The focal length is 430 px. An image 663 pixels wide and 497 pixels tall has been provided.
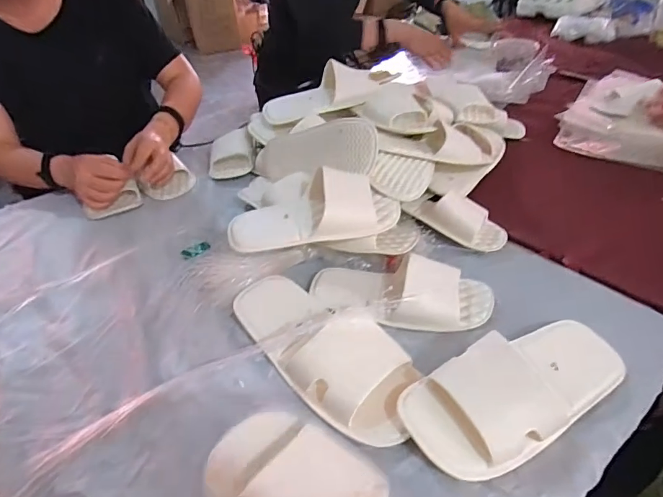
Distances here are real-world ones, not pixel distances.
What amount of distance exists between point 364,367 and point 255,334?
0.146 m

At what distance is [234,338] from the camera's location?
55.4cm

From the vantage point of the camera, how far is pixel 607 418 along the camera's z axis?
45.5 cm

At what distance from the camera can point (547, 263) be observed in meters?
0.642

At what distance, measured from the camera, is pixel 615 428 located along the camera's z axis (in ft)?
1.468

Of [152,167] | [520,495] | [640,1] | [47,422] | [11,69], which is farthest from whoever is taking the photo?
[640,1]

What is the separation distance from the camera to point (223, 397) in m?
0.482

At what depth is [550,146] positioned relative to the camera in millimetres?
918

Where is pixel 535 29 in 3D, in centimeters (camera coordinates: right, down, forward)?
(71.5, -76.8, 151.6)

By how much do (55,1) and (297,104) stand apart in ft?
1.747

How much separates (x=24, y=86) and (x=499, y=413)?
103.9 centimetres

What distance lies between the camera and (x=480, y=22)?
5.079 ft

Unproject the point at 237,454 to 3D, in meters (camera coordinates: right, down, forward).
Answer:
(-0.072, 0.159, 0.333)

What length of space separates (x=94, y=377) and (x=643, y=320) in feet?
2.270

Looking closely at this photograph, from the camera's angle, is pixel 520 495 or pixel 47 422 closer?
pixel 520 495

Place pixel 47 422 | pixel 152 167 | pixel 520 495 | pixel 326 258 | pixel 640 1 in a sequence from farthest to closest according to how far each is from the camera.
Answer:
pixel 640 1, pixel 152 167, pixel 326 258, pixel 47 422, pixel 520 495

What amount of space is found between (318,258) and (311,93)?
0.386 meters

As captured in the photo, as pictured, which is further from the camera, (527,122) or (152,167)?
(527,122)

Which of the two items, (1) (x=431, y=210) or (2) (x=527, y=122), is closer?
(1) (x=431, y=210)

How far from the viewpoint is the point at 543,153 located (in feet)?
3.036

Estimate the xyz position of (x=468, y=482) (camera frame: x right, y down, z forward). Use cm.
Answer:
(12.9, 21.9, 40.6)

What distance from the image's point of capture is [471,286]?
58.9cm

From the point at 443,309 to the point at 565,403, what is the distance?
6.38 inches
